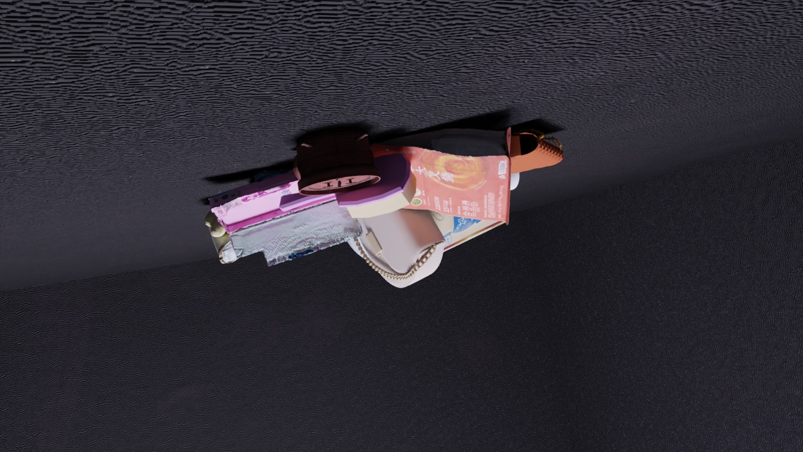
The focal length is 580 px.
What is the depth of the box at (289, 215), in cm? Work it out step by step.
Opposite edges: (221, 261), (354, 219)
True size ≈ 24.2 cm
Size in pixels = √((354 - 221)² + (261 - 219)²) = 139 px
Distance = focal length × true size / size in pixels = 580 × 24.2 / 139 = 101.0 cm
